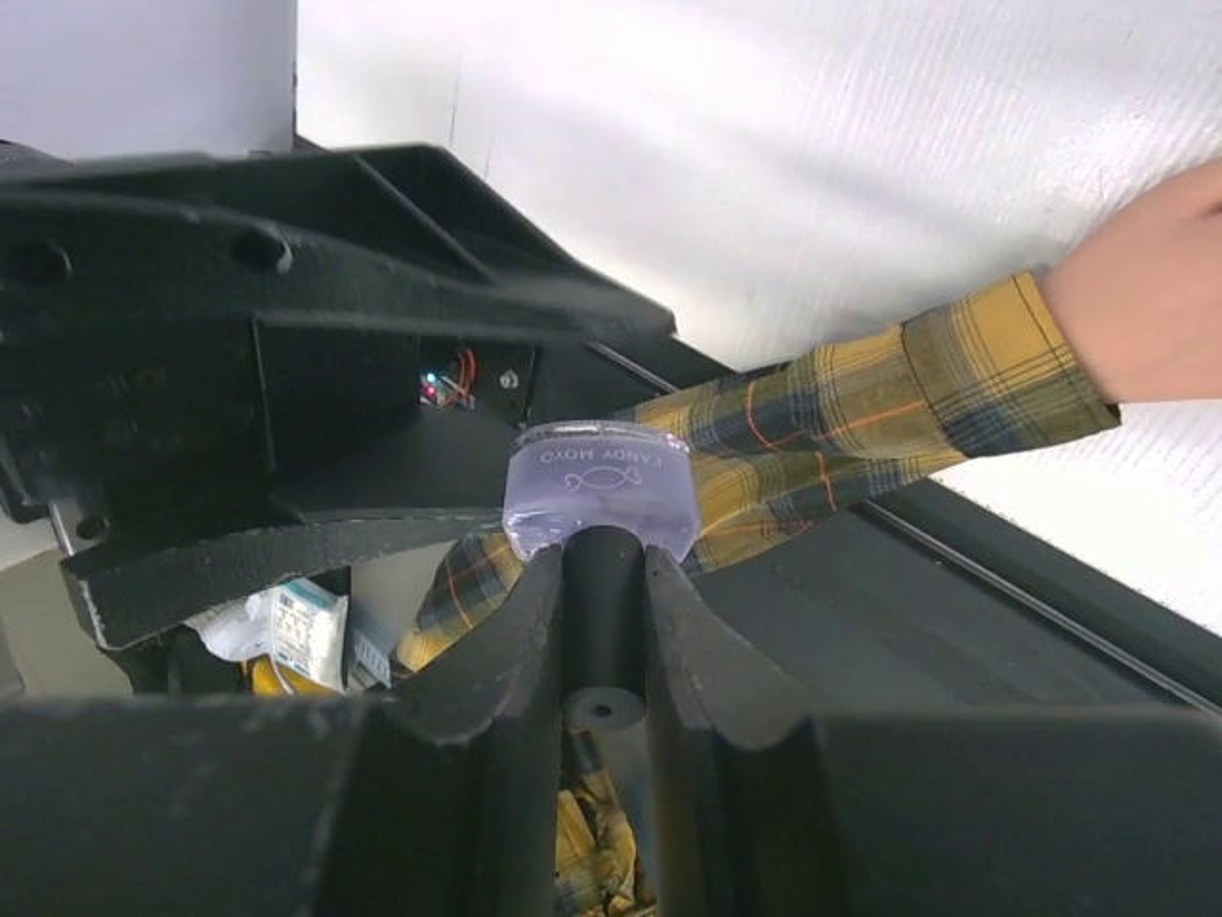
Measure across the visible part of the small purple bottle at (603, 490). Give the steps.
Real span: about 4.0 cm
Edges: (506, 490), (694, 490)
Span in pixels = 694 - 506 = 188 px
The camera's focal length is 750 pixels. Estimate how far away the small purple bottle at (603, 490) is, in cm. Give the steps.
Distance from the camera = focal length * real span / span in pixels = 750 * 4.0 / 188 = 16.0 cm
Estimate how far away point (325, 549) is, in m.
0.172
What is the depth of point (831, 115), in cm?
35.5
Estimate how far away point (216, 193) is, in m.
0.142
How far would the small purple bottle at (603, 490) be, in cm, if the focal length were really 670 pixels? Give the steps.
Distance from the camera = focal length * real span / span in pixels = 670 * 4.0 / 188 = 14.3 cm
